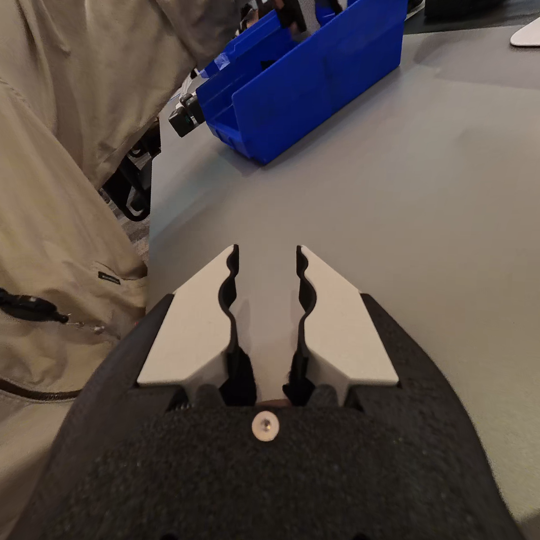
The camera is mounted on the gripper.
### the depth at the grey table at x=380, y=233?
19.7 cm

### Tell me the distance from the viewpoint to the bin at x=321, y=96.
32.9 cm

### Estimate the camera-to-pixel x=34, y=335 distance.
19.5 cm

